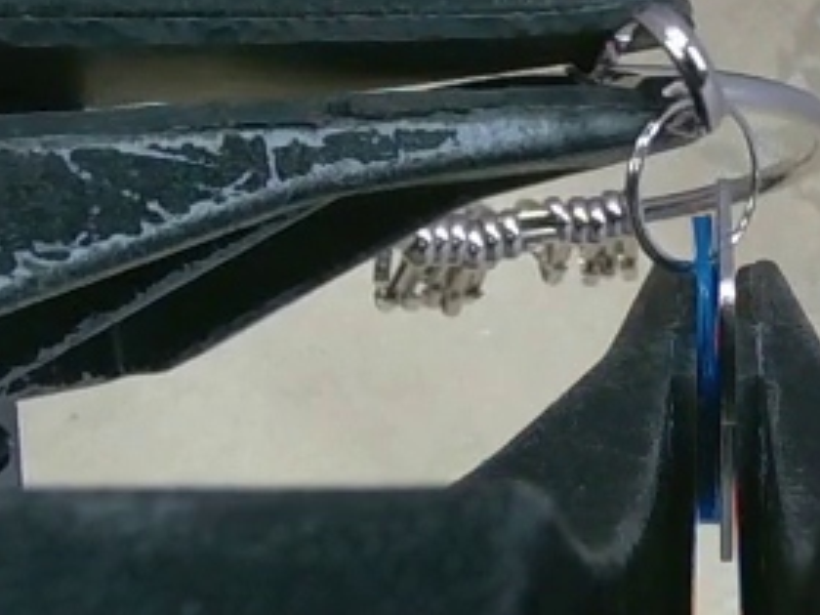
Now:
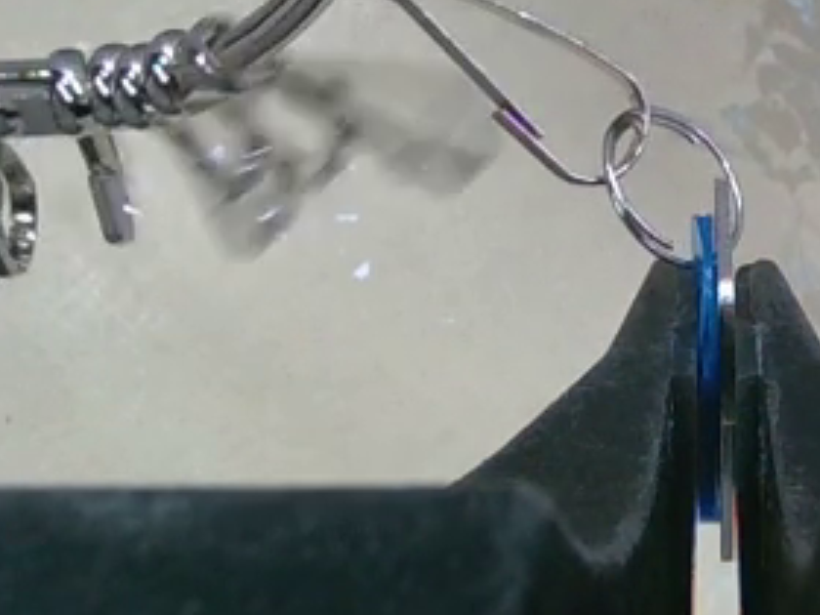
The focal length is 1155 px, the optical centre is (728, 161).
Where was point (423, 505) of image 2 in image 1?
on the gripper
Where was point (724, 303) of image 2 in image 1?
on the gripper
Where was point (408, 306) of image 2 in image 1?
[448, 316]
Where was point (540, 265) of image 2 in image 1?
[574, 279]
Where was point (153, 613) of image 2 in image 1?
on the gripper
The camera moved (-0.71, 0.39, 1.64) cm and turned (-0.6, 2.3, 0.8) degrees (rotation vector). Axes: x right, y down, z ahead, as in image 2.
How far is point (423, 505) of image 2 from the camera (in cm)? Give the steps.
In image 1: it moves with the camera, so can't triangulate
Depth ≈ 3.5 cm
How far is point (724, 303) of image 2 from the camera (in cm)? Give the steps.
In image 1: it moves with the camera, so can't triangulate
Depth ≈ 12.5 cm
